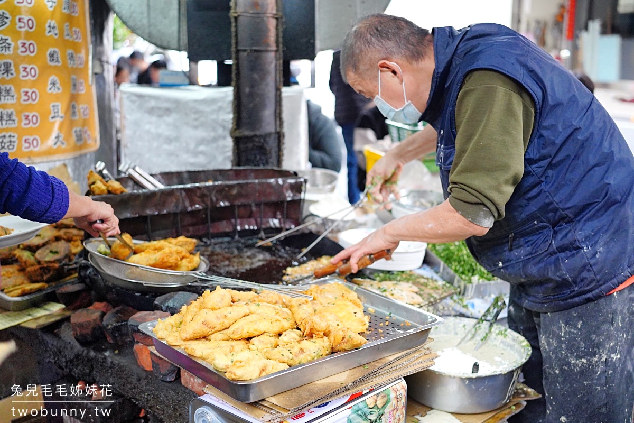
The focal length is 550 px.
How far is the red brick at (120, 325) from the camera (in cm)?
283.6
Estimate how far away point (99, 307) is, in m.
3.018
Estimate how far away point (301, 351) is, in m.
1.954
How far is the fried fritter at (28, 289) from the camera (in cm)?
327.1
